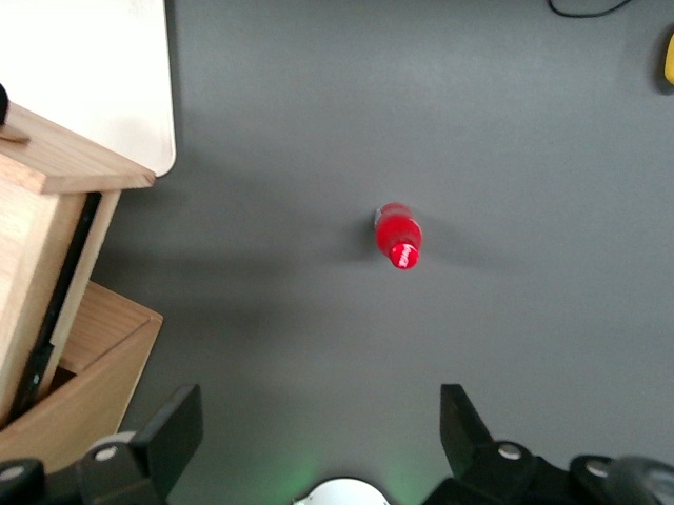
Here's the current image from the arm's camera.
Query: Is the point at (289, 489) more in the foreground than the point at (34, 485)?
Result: No.
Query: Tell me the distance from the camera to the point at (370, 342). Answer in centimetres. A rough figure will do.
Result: 63
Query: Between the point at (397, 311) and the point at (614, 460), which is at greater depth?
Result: point at (397, 311)
